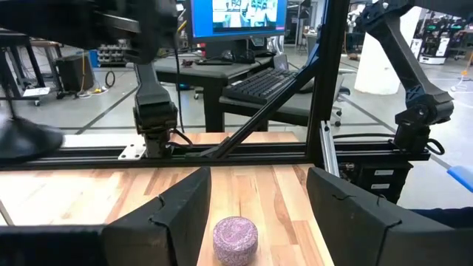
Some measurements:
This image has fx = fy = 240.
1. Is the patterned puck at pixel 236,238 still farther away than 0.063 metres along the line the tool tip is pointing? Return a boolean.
true
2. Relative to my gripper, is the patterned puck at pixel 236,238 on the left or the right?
left
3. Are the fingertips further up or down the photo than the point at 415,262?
up
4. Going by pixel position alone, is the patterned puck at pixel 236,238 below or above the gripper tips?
below
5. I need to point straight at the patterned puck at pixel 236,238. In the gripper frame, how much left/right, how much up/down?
left: 0.014 metres, down: 0.178 metres
